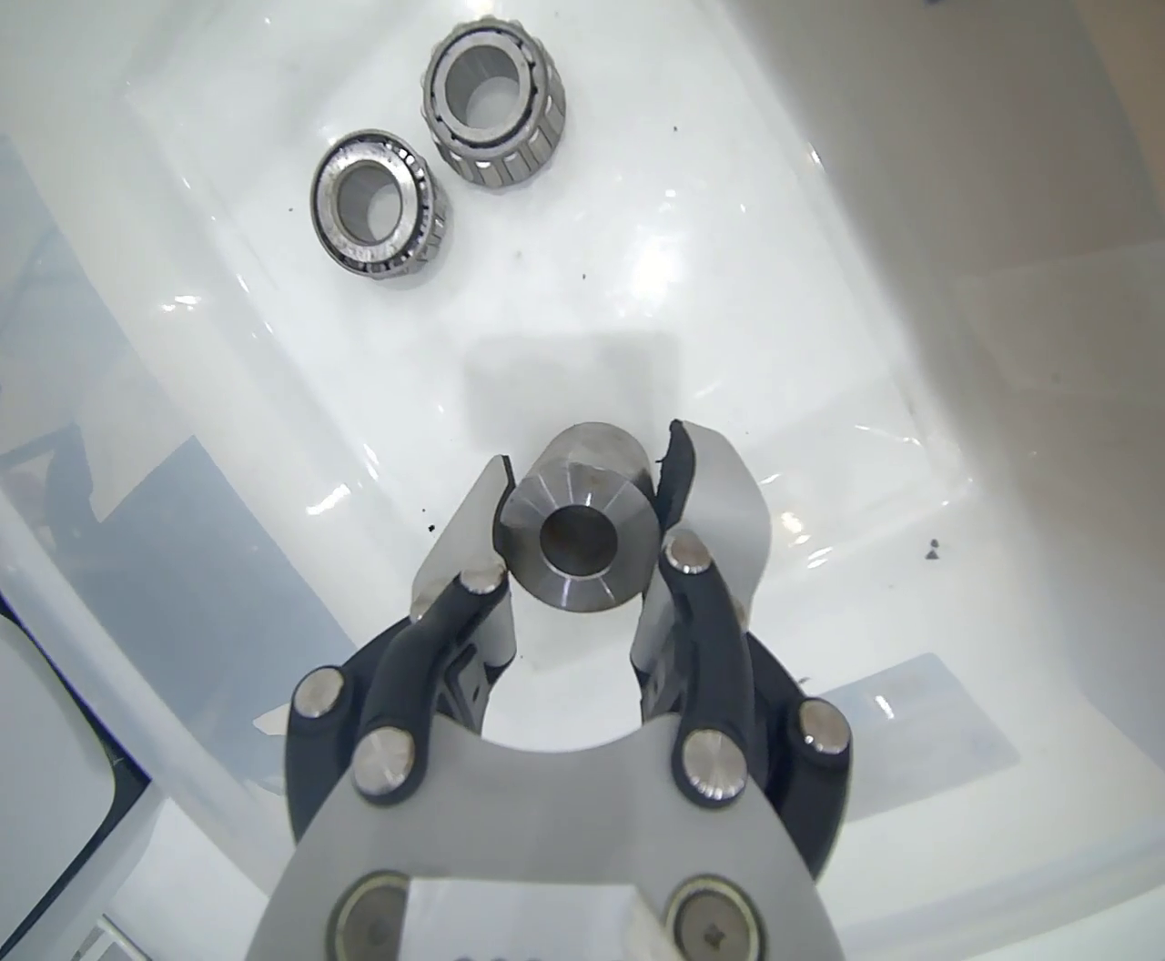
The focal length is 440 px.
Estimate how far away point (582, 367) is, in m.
0.136
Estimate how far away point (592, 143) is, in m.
0.119
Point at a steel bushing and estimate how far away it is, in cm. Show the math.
Pixel: (583, 538)
Edges: (498, 517), (655, 517)
Apparent size = 655 - 498 = 157 px
Physical size: about 3.6 cm
Distance = focal length * physical size / apparent size = 440 * 3.6 / 157 = 10.1 cm
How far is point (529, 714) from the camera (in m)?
0.176
